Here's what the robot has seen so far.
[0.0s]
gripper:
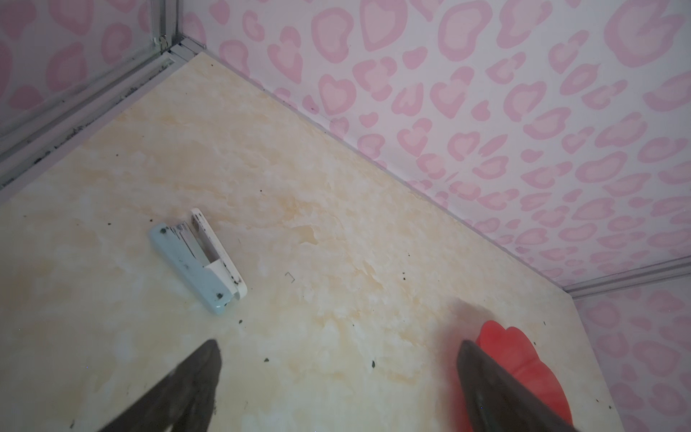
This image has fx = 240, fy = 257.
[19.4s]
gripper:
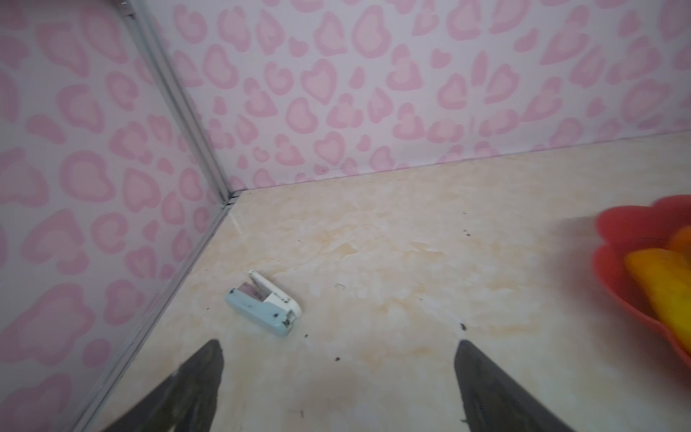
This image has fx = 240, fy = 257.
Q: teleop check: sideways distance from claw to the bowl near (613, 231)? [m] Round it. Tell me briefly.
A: Just about 0.31 metres right.
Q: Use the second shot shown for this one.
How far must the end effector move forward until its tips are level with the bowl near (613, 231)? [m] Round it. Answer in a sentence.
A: I'd say 0.16 metres.
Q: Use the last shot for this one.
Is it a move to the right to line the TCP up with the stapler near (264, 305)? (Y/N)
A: N
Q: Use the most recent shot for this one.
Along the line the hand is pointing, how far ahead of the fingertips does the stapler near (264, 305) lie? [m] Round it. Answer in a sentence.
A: I'd say 0.16 metres.
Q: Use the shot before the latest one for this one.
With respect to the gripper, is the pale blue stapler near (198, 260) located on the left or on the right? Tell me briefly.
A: Left, that's it.
